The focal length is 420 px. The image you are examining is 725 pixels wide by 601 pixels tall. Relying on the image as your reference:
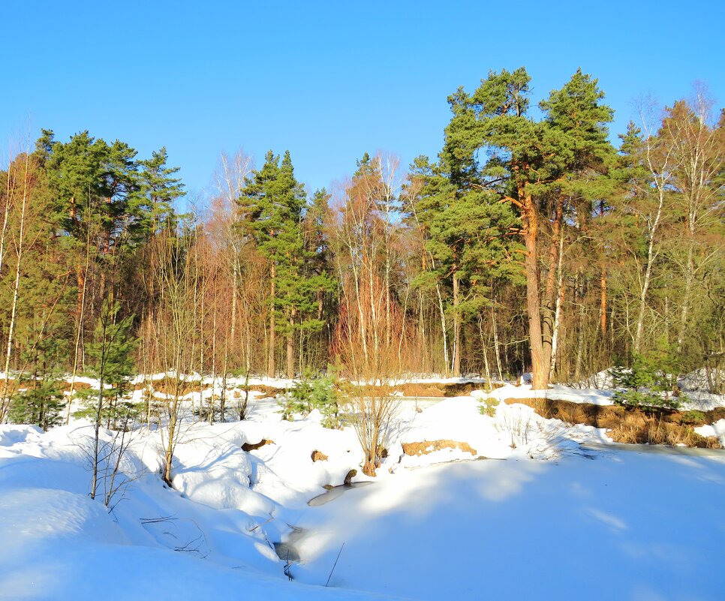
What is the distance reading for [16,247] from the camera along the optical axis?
9.73m

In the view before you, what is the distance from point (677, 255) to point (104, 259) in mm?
24168

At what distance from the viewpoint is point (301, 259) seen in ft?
78.9

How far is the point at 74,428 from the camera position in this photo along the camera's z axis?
281 inches

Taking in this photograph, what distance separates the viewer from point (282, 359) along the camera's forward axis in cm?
2519

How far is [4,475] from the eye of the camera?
4309 millimetres

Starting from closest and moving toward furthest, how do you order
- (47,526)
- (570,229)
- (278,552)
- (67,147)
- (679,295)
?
(47,526) < (278,552) < (679,295) < (570,229) < (67,147)

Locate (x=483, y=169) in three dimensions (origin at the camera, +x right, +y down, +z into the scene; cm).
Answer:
(438, -471, 1524)

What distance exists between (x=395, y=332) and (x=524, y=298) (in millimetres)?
18111

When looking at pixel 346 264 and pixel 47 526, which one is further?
pixel 346 264

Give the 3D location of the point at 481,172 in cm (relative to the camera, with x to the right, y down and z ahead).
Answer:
(436, -468, 1548)

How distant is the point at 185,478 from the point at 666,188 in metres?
19.7

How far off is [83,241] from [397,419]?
674 inches

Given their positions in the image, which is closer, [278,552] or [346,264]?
[278,552]

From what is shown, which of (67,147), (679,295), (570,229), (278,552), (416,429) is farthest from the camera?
(67,147)

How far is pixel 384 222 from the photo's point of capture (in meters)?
21.6

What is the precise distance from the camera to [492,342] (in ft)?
86.8

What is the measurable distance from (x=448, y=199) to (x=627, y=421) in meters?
10.6

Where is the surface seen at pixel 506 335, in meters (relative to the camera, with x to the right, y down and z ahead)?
(9.79, 2.40, 28.75)

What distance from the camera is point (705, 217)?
14711mm

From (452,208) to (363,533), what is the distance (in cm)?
1156

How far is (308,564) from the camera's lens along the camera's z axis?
5293 millimetres

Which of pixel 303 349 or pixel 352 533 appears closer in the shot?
pixel 352 533
